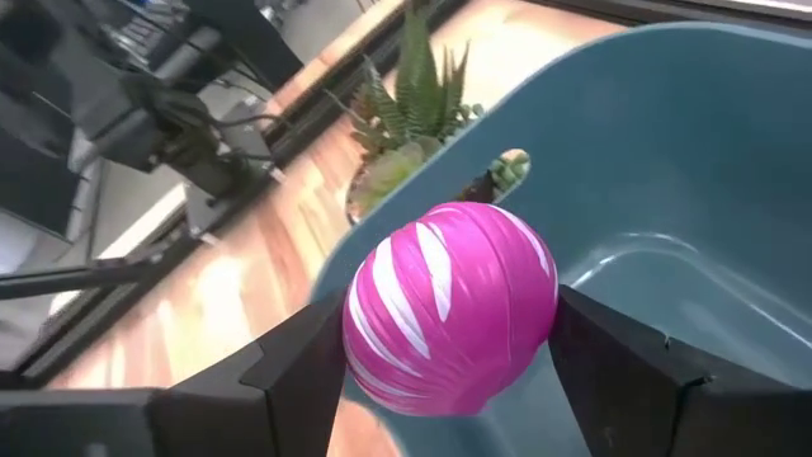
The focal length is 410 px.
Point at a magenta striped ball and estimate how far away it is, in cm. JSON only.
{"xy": [452, 305], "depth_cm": 8.0}
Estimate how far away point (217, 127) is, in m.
0.440
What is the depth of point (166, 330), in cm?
41.9
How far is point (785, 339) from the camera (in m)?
0.173
